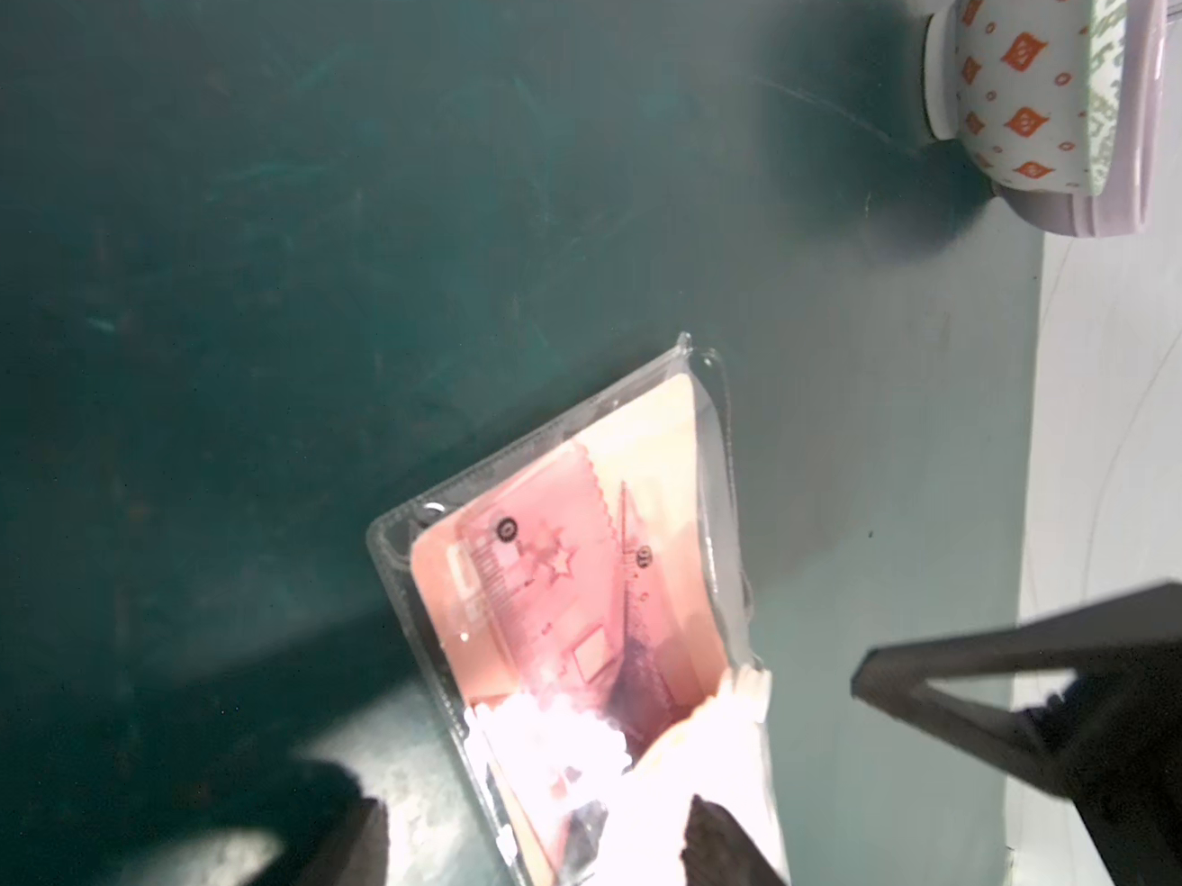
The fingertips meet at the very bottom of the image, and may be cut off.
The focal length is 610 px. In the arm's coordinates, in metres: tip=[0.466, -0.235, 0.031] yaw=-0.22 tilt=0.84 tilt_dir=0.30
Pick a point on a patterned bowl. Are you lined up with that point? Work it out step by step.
Patterned bowl: at (1024, 47)
Spot straight below the gripper: (475, 801)
Gap right in the picture ≈ 0.219 m
Gap up in the picture ≈ 0.192 m
Picture right, in the arm's axes = (cos(yaw), sin(yaw)) = (cos(-0.22), sin(-0.22)) = (0.976, -0.218)
Picture up, in the arm's axes = (-sin(yaw), cos(yaw)) = (0.218, 0.976)
Move = gap right * picture right + gap up * picture up = 0.219 * (0.976, -0.218) + 0.192 * (0.218, 0.976) = (0.256, 0.140) m
Target = tip + move = (0.466, -0.235) + (0.256, 0.140) = (0.722, -0.095) m
Distance to move = sqrt(0.256^2 + 0.140^2) = 0.292 m
Lined up (within 0.02 m)? 0.292 >= 0.02, so no
